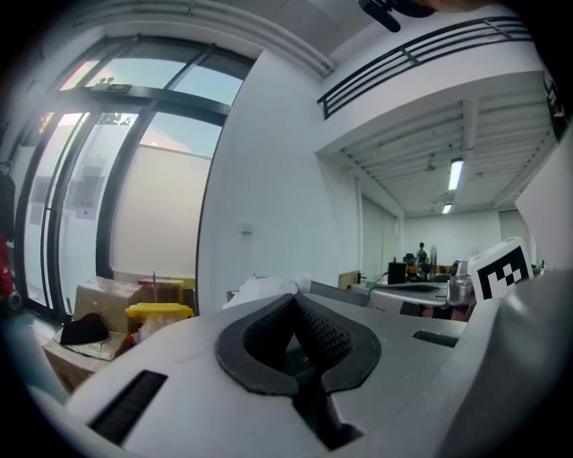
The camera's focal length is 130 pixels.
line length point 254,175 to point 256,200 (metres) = 0.25
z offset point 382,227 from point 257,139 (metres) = 2.23
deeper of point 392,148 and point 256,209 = point 392,148
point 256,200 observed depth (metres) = 1.22
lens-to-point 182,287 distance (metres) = 1.16
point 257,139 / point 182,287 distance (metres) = 1.76
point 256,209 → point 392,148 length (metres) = 2.27
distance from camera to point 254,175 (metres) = 1.22
